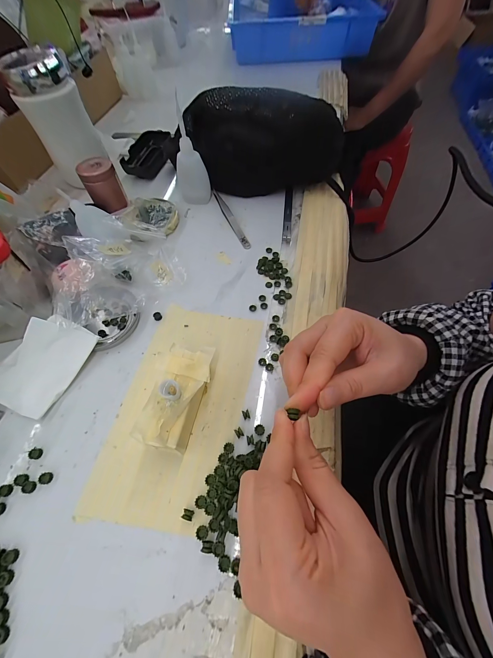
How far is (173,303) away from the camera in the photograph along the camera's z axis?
0.29 meters

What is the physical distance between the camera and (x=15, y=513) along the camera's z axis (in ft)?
0.66

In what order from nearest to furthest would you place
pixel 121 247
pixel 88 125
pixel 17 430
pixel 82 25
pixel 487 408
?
pixel 487 408 < pixel 17 430 < pixel 121 247 < pixel 88 125 < pixel 82 25

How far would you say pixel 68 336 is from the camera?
25.9cm

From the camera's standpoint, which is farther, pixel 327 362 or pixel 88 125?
pixel 88 125

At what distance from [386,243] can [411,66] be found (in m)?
0.84

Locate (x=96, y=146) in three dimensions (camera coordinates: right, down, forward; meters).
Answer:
(-0.226, -0.275, 0.392)

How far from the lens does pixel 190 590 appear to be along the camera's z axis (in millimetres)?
178

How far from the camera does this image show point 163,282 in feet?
1.02

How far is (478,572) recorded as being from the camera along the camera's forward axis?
16.0 cm

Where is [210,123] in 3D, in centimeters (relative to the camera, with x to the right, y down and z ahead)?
(-4.8, -27.7, 35.1)

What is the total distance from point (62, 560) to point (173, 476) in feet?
0.29

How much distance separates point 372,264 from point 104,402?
1.59 metres

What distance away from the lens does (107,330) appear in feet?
0.94

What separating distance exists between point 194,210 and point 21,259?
0.716 ft

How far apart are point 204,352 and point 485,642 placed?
245 mm

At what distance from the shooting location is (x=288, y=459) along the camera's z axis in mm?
137

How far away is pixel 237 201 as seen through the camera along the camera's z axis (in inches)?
15.15

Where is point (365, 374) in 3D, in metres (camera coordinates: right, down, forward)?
(0.081, 0.031, 0.175)

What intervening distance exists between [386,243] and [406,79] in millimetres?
816

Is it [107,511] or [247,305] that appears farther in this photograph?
[247,305]

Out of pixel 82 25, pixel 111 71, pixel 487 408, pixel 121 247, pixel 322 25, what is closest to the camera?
pixel 487 408

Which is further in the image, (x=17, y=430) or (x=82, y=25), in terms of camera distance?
(x=82, y=25)
